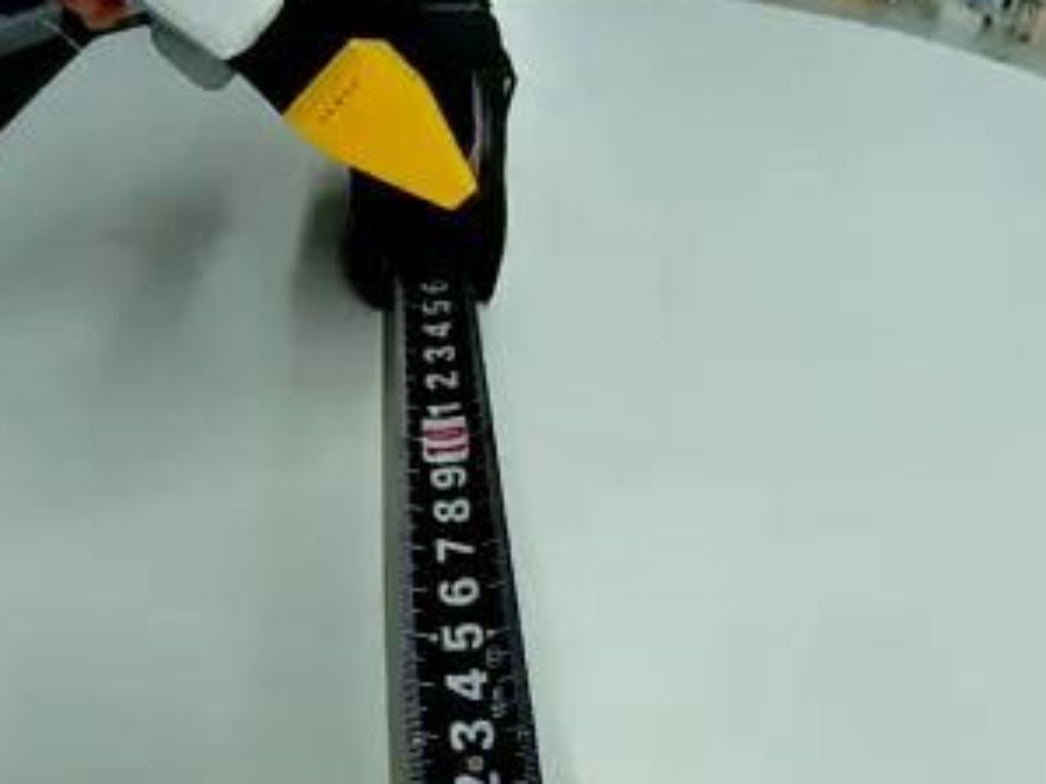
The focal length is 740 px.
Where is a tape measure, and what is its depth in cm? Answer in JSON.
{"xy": [470, 729], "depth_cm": 12.5}
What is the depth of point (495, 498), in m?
0.162
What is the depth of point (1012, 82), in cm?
46.2
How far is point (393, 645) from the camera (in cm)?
15.3
